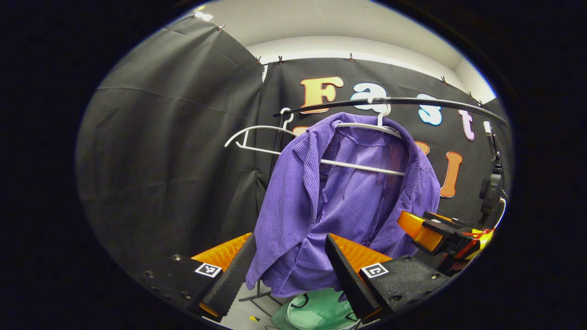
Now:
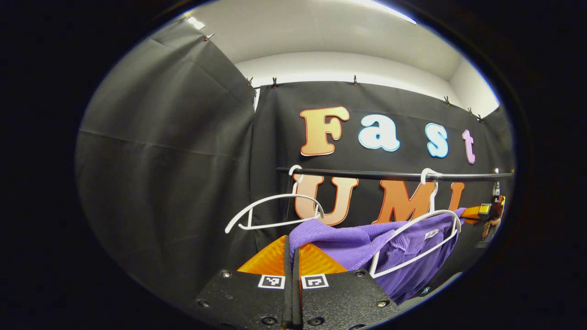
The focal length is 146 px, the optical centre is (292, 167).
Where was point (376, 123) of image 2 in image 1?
[367, 90]
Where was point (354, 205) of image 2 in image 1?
hidden
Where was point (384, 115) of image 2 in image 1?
[376, 84]
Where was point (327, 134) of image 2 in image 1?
[323, 96]
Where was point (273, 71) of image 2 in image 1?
[279, 51]
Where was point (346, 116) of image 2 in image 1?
[340, 84]
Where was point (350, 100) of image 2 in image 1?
[345, 72]
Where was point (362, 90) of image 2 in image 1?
[356, 65]
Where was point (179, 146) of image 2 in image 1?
[198, 102]
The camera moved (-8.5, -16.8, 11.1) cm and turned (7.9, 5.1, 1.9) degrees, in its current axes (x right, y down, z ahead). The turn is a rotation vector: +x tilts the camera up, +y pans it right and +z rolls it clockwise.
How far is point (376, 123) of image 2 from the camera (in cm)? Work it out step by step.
In image 1: (367, 90)
Lens distortion: too large to triangulate
Depth ~ 67.3 cm
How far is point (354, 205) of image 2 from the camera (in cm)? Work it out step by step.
In image 1: hidden, so can't triangulate
Depth ~ 62.5 cm
